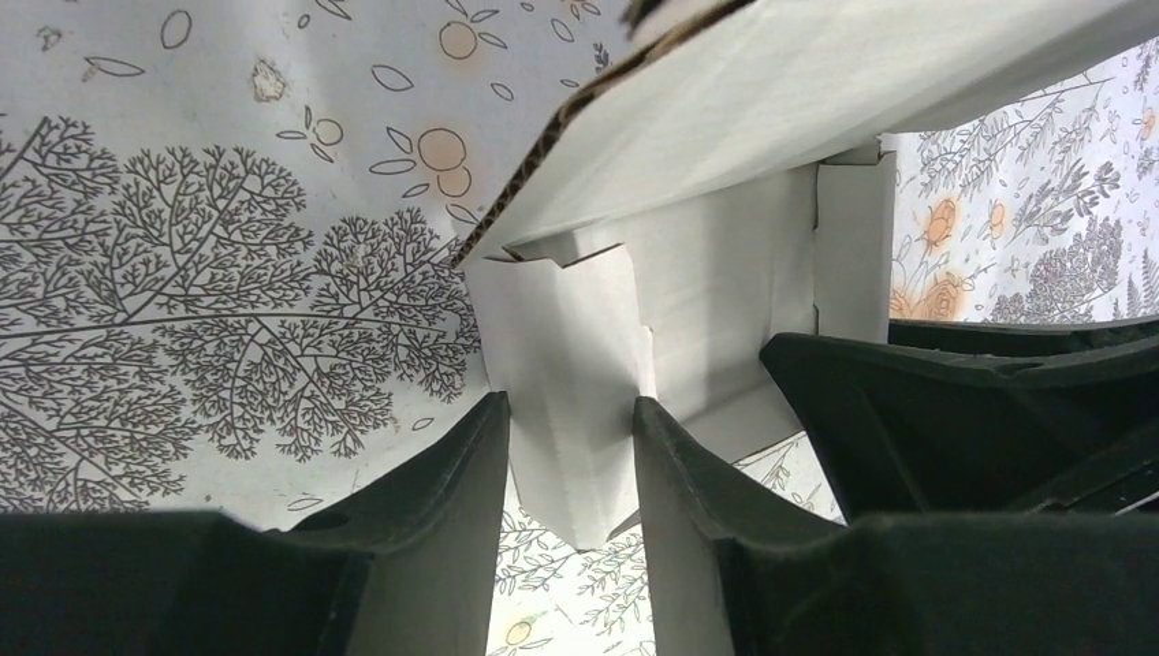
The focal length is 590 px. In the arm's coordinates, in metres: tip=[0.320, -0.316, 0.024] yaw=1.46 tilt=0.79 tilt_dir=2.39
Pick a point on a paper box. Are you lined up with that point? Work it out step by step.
Paper box: pixel (678, 238)
Going straight down, the gripper lands at: (573, 407)
Gap right in the image ≈ 0.041 m
Gap up in the image ≈ 0.040 m
Image right, in the arm's axes = (cos(yaw), sin(yaw)) = (cos(1.46), sin(1.46)) = (0.111, 0.994)
Image up, in the arm's axes = (-sin(yaw), cos(yaw)) = (-0.994, 0.111)
Move = gap right * image right + gap up * image up = 0.041 * (0.111, 0.994) + 0.040 * (-0.994, 0.111) = (-0.035, 0.045) m
Target = tip + move = (0.320, -0.316) + (-0.035, 0.045) = (0.285, -0.271) m
Length of the move = sqrt((-0.035)^2 + 0.045^2) = 0.057 m
Lined up (within 0.02 m)? 0.057 >= 0.02, so no
